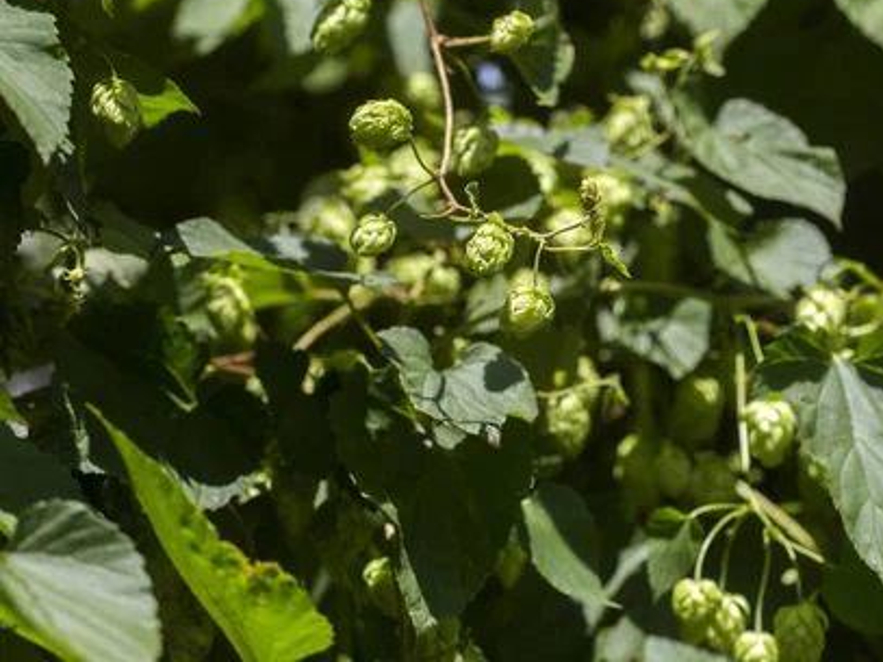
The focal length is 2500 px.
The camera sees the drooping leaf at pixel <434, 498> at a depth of 74.6 centimetres.
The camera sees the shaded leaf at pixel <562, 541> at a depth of 79.9 centimetres.
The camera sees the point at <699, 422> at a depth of 86.0 centimetres.
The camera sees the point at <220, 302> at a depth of 81.4 centimetres.
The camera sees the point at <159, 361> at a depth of 76.4 centimetres.
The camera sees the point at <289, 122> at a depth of 109.1 centimetres.
